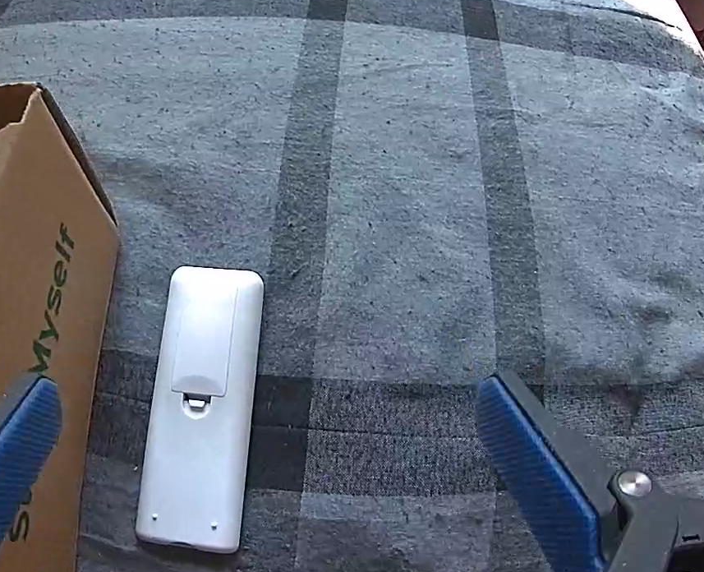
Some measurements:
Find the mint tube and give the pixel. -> no mint tube in this image
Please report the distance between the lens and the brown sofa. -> not found
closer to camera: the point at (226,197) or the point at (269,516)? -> the point at (269,516)
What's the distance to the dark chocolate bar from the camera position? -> no dark chocolate bar visible
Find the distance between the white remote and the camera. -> roughly 20.9 centimetres
